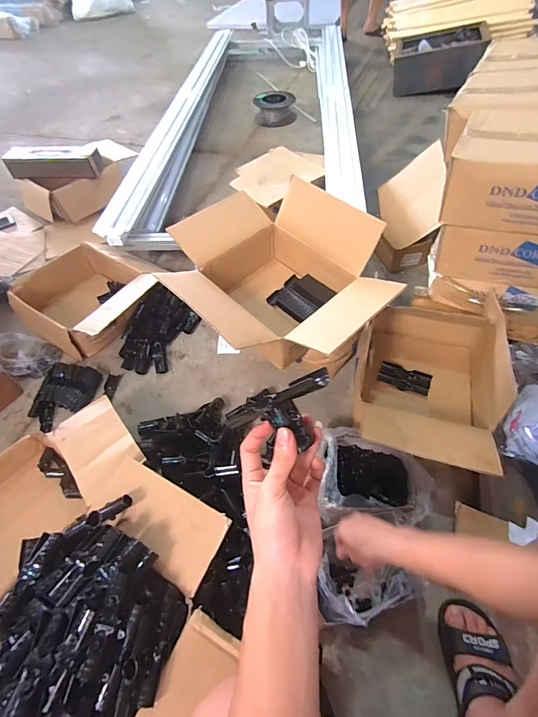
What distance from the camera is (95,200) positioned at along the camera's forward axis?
5.256 feet

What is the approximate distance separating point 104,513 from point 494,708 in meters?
0.68

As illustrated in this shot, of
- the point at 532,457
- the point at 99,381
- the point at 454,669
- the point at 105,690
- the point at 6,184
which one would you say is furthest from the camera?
the point at 6,184

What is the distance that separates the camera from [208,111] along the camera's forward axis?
2.12 meters

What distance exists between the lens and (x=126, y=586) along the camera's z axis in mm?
589

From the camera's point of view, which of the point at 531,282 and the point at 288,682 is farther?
the point at 531,282

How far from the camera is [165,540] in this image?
0.67m

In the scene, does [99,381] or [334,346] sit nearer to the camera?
[334,346]

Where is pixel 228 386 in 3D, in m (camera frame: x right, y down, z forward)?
(-0.113, 0.078, 1.050)

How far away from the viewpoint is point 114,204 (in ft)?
4.16

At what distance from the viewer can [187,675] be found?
580 millimetres

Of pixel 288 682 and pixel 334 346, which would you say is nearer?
pixel 288 682

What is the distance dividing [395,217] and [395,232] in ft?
0.17

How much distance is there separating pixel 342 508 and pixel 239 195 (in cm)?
81.6

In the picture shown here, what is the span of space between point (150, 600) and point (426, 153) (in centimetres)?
136.7

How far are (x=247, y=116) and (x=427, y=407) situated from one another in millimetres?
1984

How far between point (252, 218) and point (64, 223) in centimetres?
96.5

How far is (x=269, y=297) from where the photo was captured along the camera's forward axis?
1045 millimetres

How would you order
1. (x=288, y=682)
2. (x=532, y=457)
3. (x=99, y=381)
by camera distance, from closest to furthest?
(x=288, y=682)
(x=532, y=457)
(x=99, y=381)

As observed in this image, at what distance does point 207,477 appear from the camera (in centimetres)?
78.8

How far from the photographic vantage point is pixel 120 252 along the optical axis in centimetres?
131.5

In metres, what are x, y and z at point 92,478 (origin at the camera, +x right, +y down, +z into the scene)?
(-0.356, 0.241, 0.763)

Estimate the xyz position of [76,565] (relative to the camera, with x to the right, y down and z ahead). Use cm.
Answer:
(-32.4, 34.7, 64.0)
